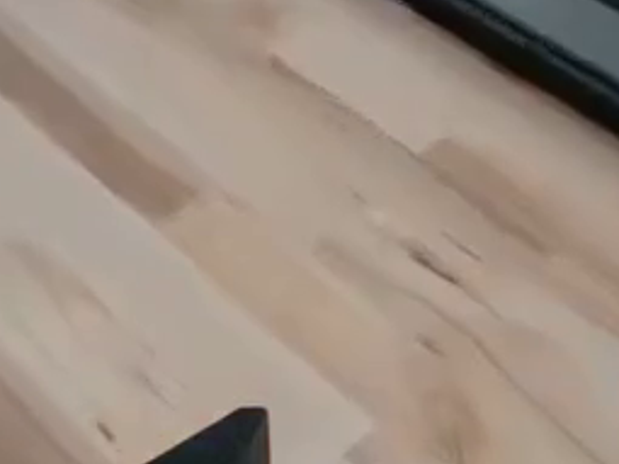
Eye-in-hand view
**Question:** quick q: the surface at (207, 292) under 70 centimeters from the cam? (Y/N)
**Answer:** Y

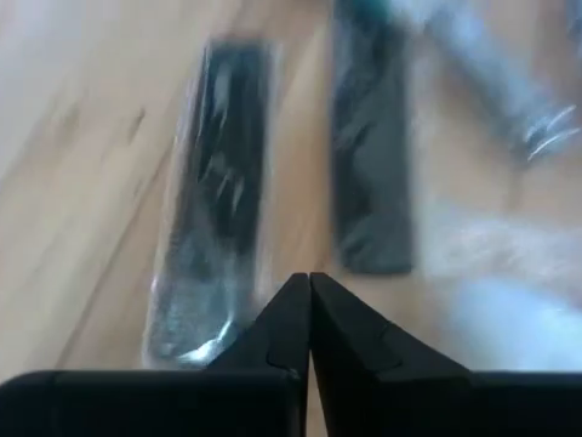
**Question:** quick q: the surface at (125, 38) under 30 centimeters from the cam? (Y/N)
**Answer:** Y

